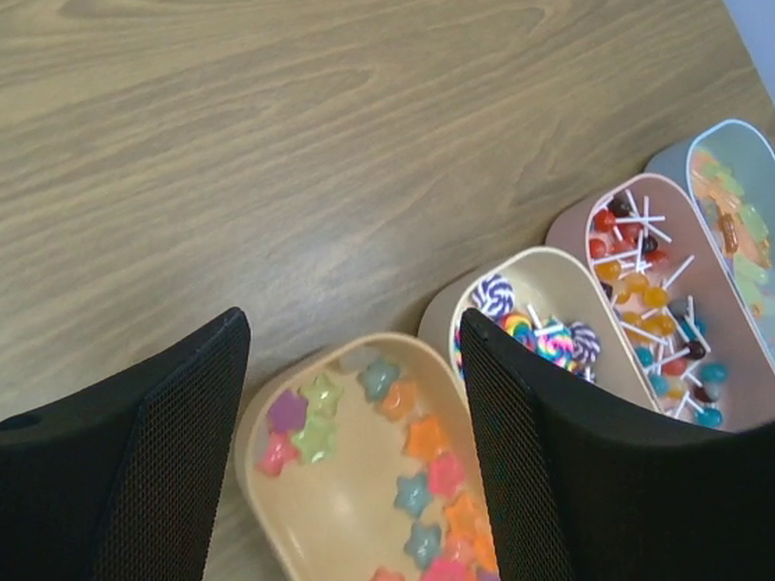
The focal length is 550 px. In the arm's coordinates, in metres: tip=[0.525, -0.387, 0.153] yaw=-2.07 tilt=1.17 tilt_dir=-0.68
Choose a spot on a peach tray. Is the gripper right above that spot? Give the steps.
Peach tray: at (753, 400)
Spot straight below the gripper: (258, 352)
Error right in the image: about 0.313 m
Error up in the image: about -0.025 m
Image right, in the arm's axes = (cos(yaw), sin(yaw)) = (cos(-2.07), sin(-2.07)) = (-0.479, -0.878)
Image up, in the arm's axes = (-sin(yaw), cos(yaw)) = (0.878, -0.479)
Move = error right * image right + error up * image up = 0.313 * (-0.479, -0.878) + (-0.025) * (0.878, -0.479) = (-0.172, -0.263) m
Target = tip + move = (0.525, -0.387) + (-0.172, -0.263) = (0.353, -0.650) m
Length of the move = sqrt((-0.172)^2 + (-0.263)^2) = 0.314 m
Lined up (within 0.02 m)? 0.314 >= 0.02, so no
